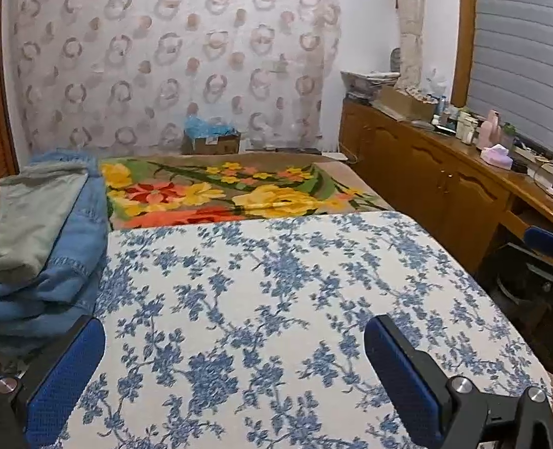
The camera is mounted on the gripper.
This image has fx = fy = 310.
Compute the depth of the surface at <368, 267> in camera coordinates. Use centimeters. A rough figure will do. Answer in JSON. -> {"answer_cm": 42}
depth of the surface at <135, 430>
Use centimeters. A rough figure will do. Answer in JSON. -> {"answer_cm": 20}
Which would the camera see as farther away: the surface at <423, 205> or the surface at <167, 203>? Answer in JSON. -> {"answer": "surface at <423, 205>"}
Which is at a greater distance from the camera, the surface at <61, 308> or the surface at <59, 80>? Answer in JSON. -> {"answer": "surface at <59, 80>"}
I'm wondering how far the surface at <368, 267> is from the surface at <258, 31>. Use centimeters. A rough figure will do. Answer in JSON. -> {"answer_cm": 187}
